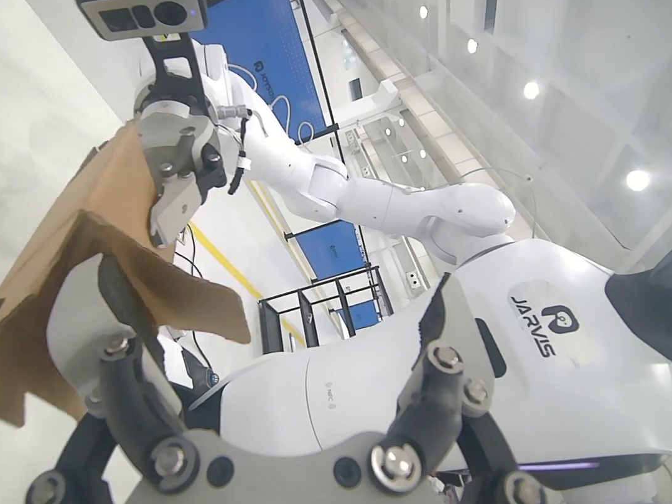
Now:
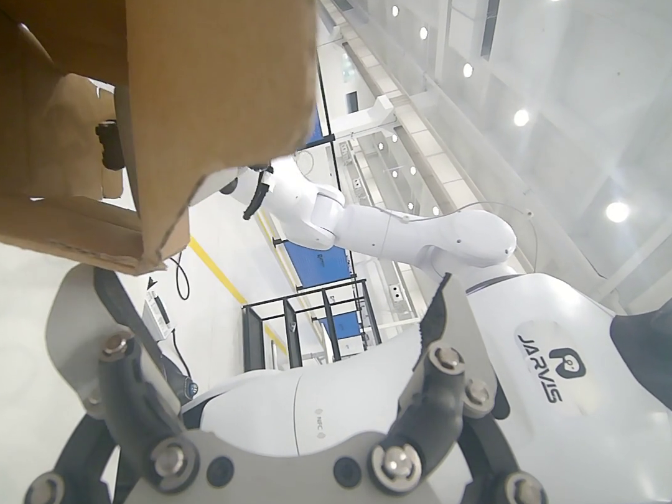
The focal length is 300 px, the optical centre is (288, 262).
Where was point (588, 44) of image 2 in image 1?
[593, 9]
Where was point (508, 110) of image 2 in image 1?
[517, 83]
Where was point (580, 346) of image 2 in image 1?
[573, 302]
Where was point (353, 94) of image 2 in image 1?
[356, 81]
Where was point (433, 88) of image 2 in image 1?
[437, 67]
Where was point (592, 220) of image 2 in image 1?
[612, 190]
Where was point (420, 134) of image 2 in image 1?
[428, 116]
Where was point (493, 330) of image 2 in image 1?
[487, 294]
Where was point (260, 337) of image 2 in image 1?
[278, 330]
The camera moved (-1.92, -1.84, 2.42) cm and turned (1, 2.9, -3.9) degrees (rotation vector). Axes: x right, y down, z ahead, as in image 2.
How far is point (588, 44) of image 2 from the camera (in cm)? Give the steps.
In image 1: (593, 9)
Lens distortion: too large to triangulate
Depth ~ 269.1 cm
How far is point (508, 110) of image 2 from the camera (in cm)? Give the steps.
In image 1: (517, 83)
Lens distortion: too large to triangulate
Depth ~ 391.1 cm
